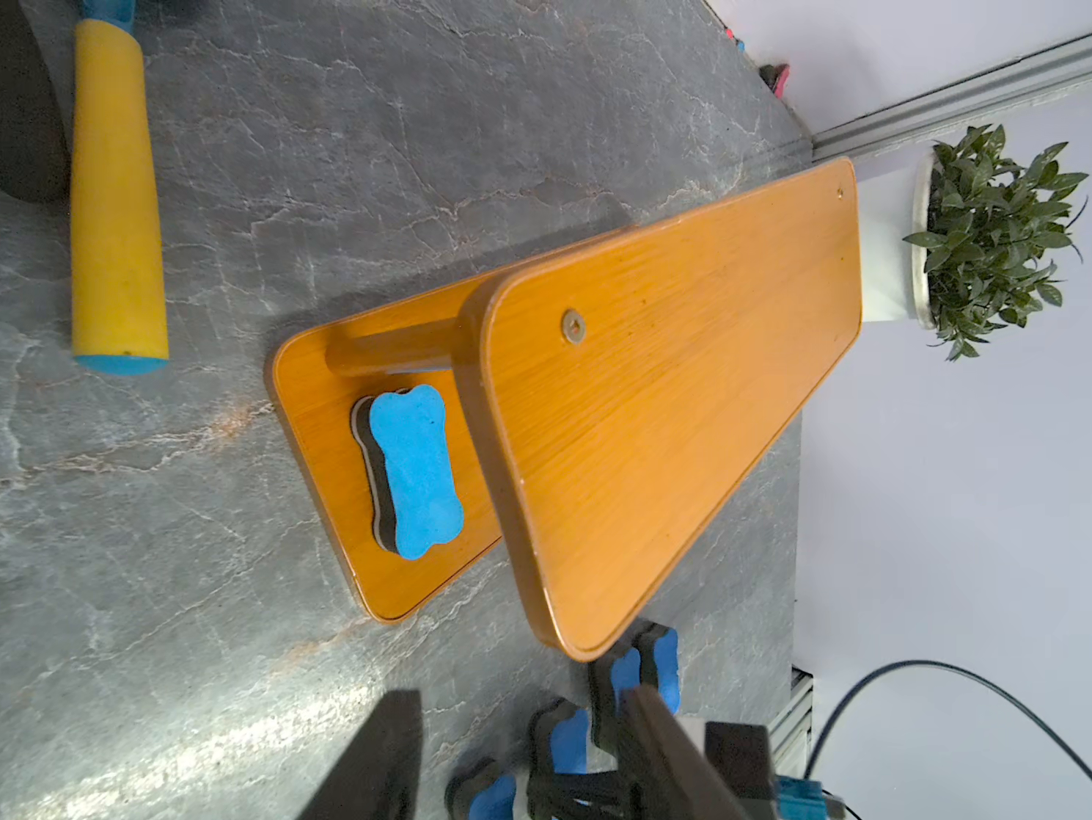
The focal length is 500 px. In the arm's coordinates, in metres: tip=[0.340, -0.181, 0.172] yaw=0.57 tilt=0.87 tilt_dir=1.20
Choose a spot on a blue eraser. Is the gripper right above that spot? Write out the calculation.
Blue eraser: pixel (400, 420)
Where the gripper would land: (255, 565)
Error right in the image ≈ 0.050 m
Error up in the image ≈ 0.057 m
Image right, in the arm's axes = (cos(yaw), sin(yaw)) = (cos(0.57), sin(0.57)) = (0.842, 0.540)
Image up, in the arm's axes = (-sin(yaw), cos(yaw)) = (-0.540, 0.842)
Move = error right · image right + error up · image up = 0.050 · (0.842, 0.540) + 0.057 · (-0.540, 0.842) = (0.011, 0.075) m
Goal = tip + move = (0.340, -0.181) + (0.011, 0.075) = (0.351, -0.106) m
Distance to move = √(0.011² + 0.075²) = 0.076 m
Lined up (within 0.02 m)? 0.076 ≥ 0.02, so no
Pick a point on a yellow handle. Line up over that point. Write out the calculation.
Yellow handle: pixel (116, 243)
Where the gripper would land: (255, 565)
Error right in the image ≈ -0.047 m
Error up in the image ≈ 0.107 m
Image right, in the arm's axes = (cos(yaw), sin(yaw)) = (cos(0.57), sin(0.57)) = (0.842, 0.540)
Image up, in the arm's axes = (-sin(yaw), cos(yaw)) = (-0.540, 0.842)
Move = error right · image right + error up · image up = -0.047 · (0.842, 0.540) + 0.107 · (-0.540, 0.842) = (-0.097, 0.065) m
Goal = tip + move = (0.340, -0.181) + (-0.097, 0.065) = (0.243, -0.116) m
Distance to move = √((-0.097)² + 0.065²) = 0.117 m
Lined up before the move (within 0.02 m)? 0.117 ≥ 0.02, so no
